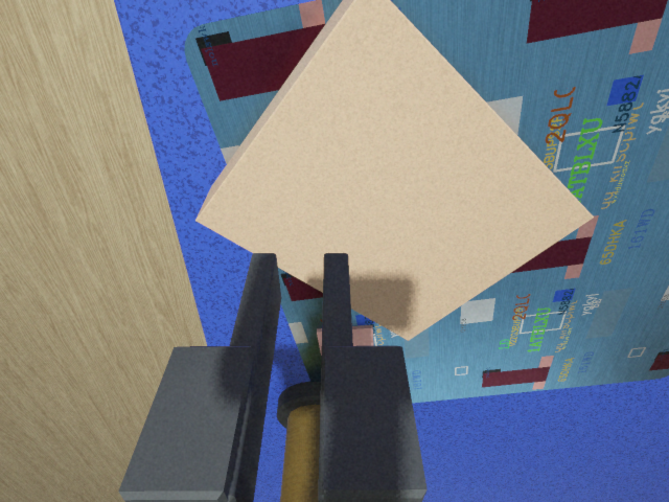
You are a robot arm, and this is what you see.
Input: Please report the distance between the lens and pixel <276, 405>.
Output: 0.454 metres
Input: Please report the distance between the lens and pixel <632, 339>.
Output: 0.379 metres
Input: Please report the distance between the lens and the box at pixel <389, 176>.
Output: 0.214 metres
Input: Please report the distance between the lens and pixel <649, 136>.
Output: 0.245 metres
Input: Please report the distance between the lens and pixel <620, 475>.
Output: 0.600 metres
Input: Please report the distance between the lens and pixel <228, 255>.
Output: 0.306 metres
